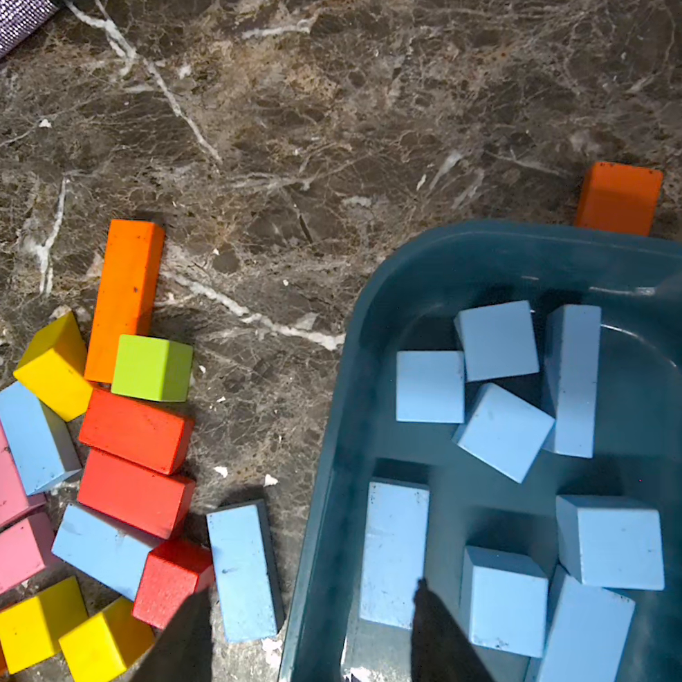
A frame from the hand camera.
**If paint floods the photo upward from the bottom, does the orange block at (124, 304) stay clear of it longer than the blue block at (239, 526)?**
yes

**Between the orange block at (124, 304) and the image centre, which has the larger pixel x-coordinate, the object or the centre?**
the centre

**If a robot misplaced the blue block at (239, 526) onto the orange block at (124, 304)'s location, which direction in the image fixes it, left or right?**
right

